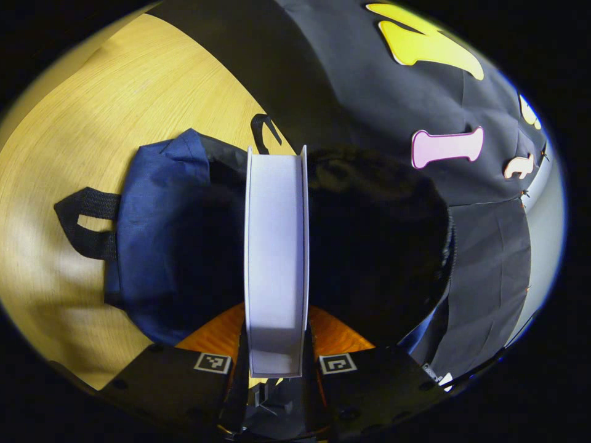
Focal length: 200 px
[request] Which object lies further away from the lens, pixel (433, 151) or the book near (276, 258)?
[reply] pixel (433, 151)
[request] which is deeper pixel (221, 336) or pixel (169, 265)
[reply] pixel (169, 265)
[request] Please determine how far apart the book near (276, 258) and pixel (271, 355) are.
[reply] Just about 7.8 cm.
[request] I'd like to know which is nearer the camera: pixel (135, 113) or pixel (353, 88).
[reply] Pretty sure it's pixel (135, 113).
